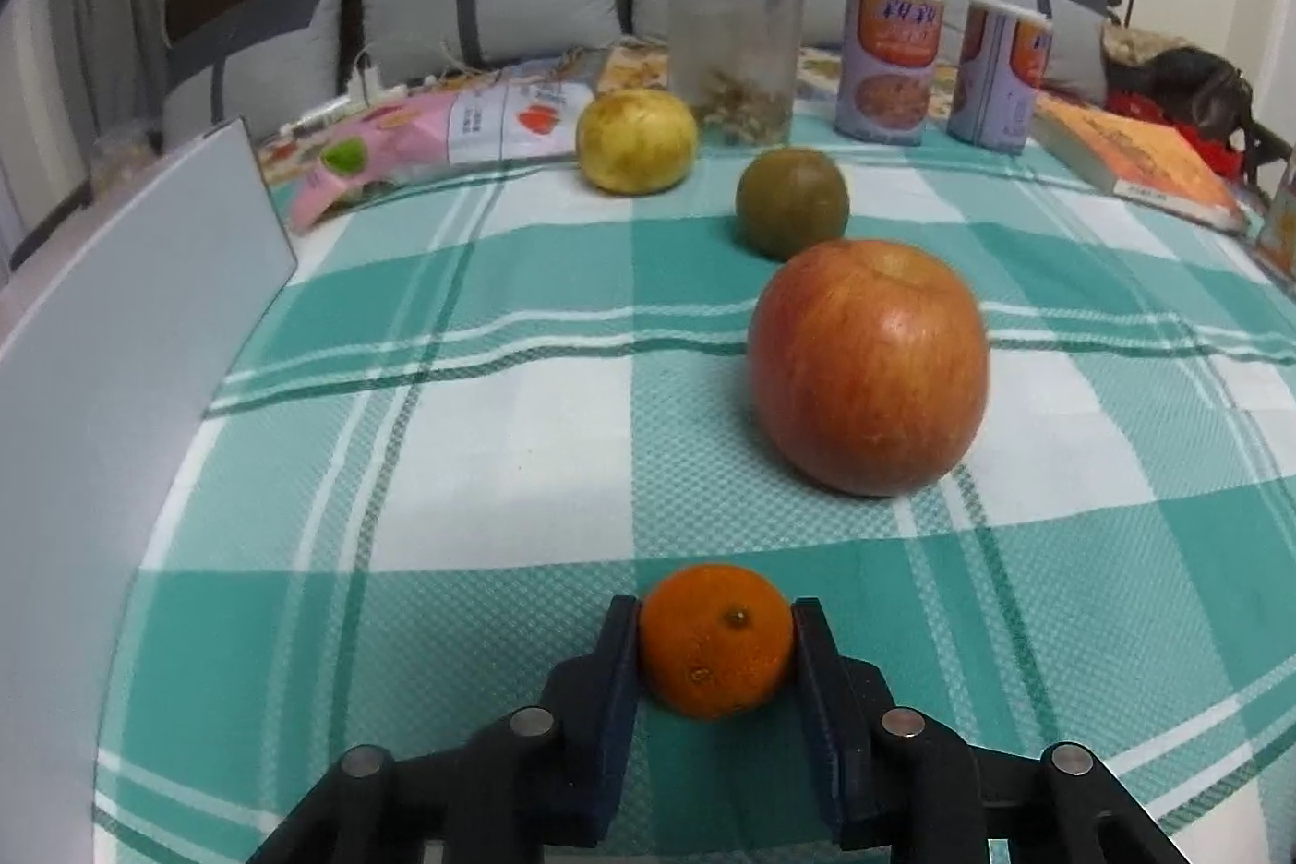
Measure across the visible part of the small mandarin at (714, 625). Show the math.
True size ≈ 3.2 cm
Opposite edges: (709, 563), (723, 716)
Size in the image = √((723 - 709)² + (716 - 563)²) = 154 px
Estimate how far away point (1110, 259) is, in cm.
25.2
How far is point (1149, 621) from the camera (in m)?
0.13
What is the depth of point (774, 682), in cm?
10.8
